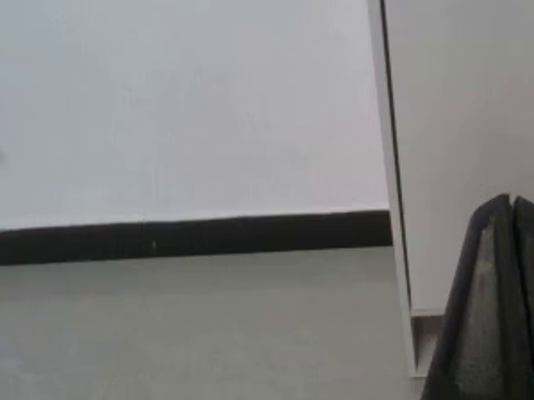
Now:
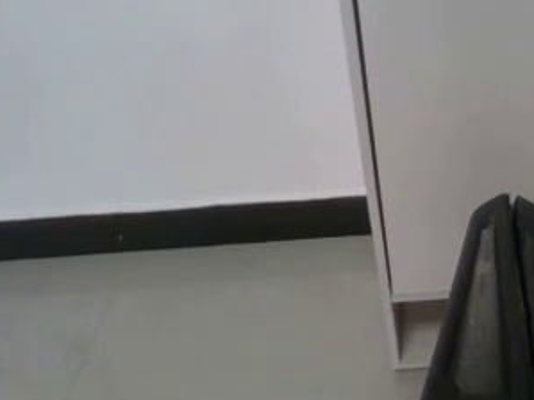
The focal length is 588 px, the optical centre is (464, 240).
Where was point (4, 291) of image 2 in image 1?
[46, 292]
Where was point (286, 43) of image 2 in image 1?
[317, 69]
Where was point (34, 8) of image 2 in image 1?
[88, 33]
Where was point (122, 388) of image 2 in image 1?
[155, 387]
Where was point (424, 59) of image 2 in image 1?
[449, 100]
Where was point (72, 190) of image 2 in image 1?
[112, 199]
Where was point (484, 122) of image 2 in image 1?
[502, 155]
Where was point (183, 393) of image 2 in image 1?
[212, 394]
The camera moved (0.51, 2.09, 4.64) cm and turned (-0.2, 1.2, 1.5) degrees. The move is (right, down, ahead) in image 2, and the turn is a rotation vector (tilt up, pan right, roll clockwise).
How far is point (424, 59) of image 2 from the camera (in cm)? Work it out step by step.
Match in image 1: (449, 100)
Lens distortion: small
With the camera's turn undone = (449, 100) rotated by (0.2, -1.2, -1.5) degrees = (433, 98)
Parallax in y = 98 - 59 = 39 px
Pixels from centre = 98 - 240 = -142 px
Depth = (focal length × move down - pixels from centre × move ahead) / parallax = (588 × 2.09 - (-142) × 4.64) / 39 = (1228.92 - (-658.88)) / 39 = 1887.8 / 39 = 48.4 cm
